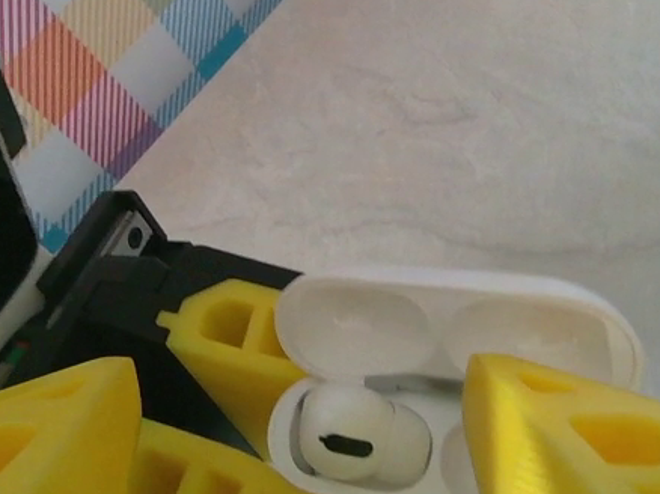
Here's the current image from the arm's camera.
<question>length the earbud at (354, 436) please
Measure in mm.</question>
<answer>~22 mm</answer>
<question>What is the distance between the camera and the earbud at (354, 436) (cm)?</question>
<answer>~9.4 cm</answer>
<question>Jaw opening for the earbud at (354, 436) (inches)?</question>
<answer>~0.5 in</answer>
